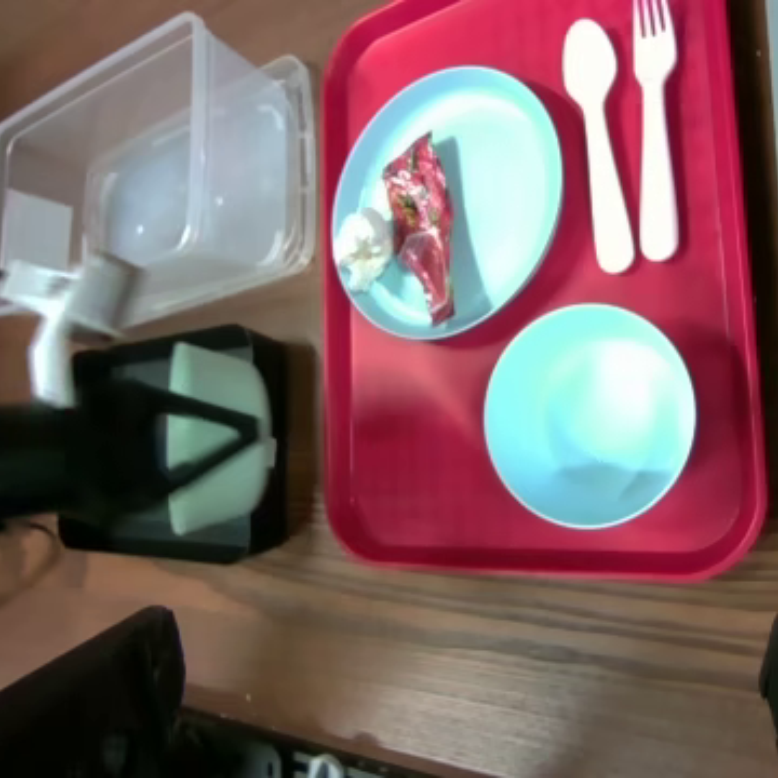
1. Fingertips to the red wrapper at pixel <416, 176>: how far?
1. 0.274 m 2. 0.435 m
2
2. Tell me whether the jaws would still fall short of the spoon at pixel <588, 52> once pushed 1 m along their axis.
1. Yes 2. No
2
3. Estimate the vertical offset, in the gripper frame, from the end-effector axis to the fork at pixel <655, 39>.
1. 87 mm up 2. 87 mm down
1
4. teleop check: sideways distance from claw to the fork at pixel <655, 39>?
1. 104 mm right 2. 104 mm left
1
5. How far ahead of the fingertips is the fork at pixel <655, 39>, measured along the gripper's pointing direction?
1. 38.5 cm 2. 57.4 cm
1
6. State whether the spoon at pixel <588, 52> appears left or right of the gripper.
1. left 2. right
2
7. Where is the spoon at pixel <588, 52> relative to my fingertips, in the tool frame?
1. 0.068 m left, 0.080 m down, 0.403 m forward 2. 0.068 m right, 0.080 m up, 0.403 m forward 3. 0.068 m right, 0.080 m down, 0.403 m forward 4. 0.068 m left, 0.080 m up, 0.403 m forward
2
